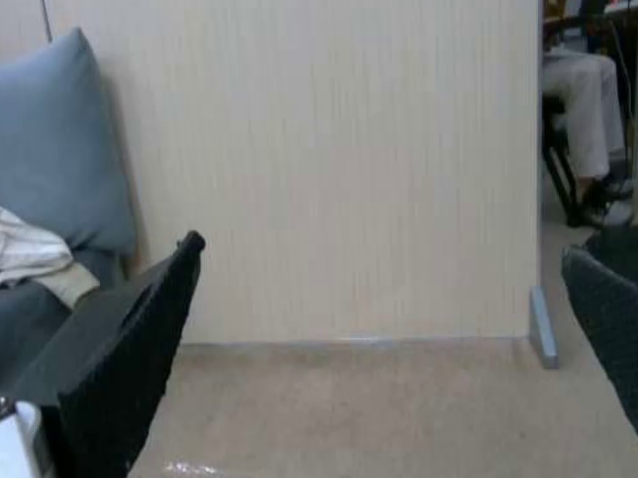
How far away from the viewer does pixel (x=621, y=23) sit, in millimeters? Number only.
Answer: 2152
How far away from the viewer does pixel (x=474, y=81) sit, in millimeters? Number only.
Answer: 973
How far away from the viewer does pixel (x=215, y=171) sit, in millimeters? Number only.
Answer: 1167
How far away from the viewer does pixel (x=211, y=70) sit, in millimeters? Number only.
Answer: 1117
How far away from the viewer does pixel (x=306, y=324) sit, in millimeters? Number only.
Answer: 1194
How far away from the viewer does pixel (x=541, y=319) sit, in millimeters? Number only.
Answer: 982
